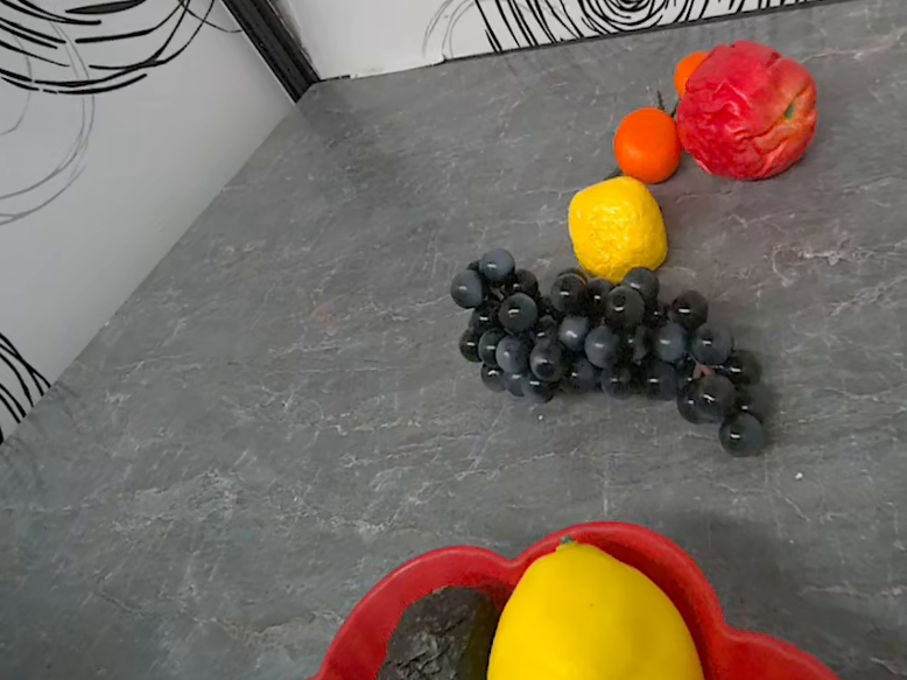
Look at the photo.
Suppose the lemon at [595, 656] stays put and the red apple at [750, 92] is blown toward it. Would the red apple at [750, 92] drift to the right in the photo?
no
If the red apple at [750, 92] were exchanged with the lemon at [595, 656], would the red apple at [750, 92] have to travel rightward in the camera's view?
no
